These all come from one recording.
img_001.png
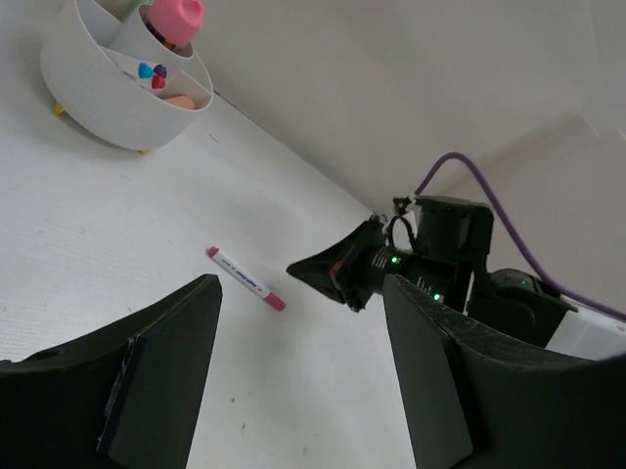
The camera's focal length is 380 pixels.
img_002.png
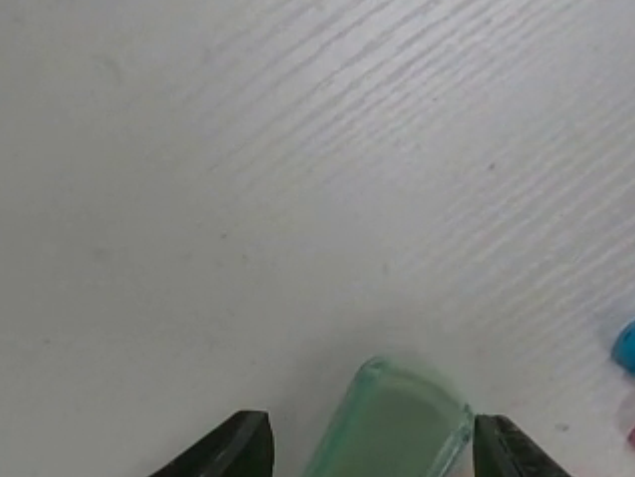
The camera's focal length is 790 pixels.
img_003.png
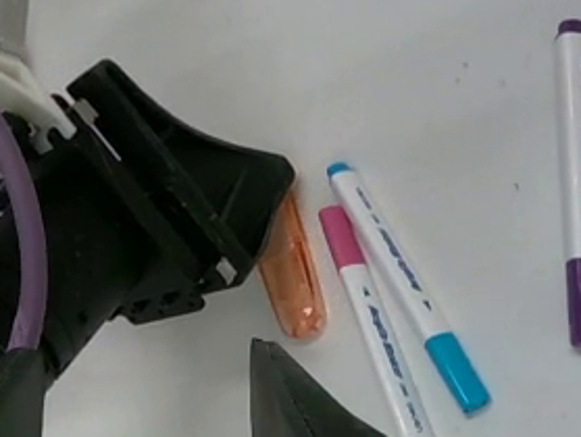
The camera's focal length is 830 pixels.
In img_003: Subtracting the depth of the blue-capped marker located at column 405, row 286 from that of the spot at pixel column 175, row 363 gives 6.9 centimetres.
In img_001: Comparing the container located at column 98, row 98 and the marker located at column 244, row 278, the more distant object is the marker.
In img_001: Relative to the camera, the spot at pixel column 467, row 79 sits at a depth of 73.1 centimetres.
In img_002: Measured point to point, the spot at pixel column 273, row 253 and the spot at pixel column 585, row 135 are 7.1 centimetres apart.
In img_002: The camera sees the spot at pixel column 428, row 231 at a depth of 16.9 centimetres.
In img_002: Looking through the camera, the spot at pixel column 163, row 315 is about 17.4 centimetres away.
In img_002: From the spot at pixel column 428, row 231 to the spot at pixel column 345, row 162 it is 2.3 centimetres.
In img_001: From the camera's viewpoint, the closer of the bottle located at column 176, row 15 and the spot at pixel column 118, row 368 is the spot at pixel column 118, row 368.
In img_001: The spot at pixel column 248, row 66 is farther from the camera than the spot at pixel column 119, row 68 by 31.4 centimetres.
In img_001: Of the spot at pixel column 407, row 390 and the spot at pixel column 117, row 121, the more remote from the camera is the spot at pixel column 117, row 121.
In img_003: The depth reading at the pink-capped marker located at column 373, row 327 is 35.0 centimetres.
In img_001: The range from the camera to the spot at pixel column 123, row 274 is 34.2 centimetres.
